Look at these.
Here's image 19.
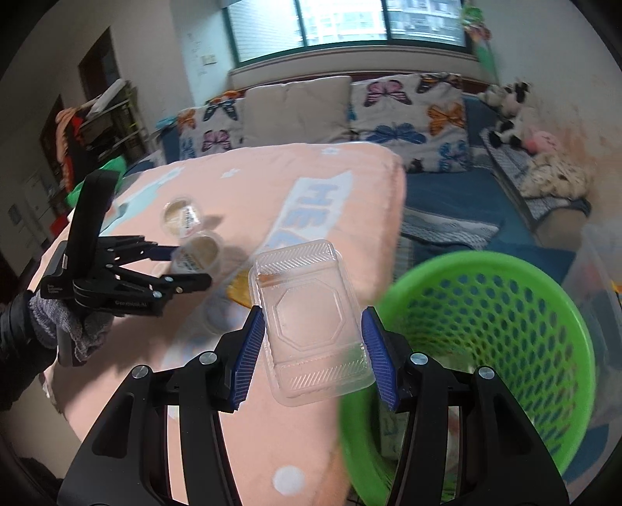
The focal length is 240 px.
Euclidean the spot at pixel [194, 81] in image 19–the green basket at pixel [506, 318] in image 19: 2034mm.
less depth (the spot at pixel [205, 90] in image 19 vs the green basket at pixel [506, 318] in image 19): The green basket at pixel [506, 318] in image 19.
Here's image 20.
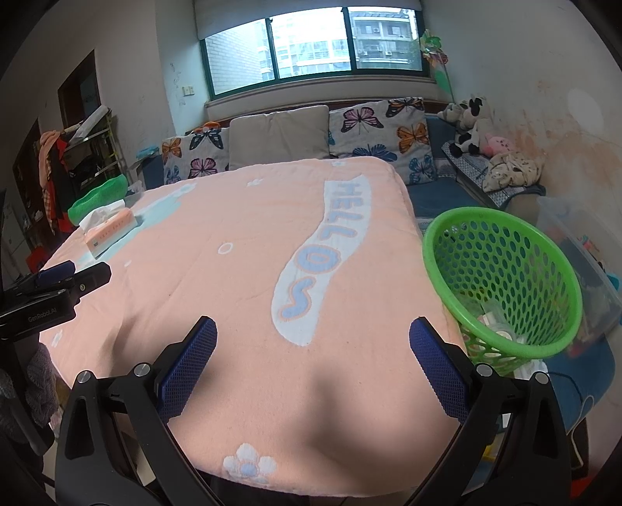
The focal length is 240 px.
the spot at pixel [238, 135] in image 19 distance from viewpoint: 1189mm.
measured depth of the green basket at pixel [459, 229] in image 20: 339mm.
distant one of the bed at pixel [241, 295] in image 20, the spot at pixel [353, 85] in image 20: The spot at pixel [353, 85] in image 20.
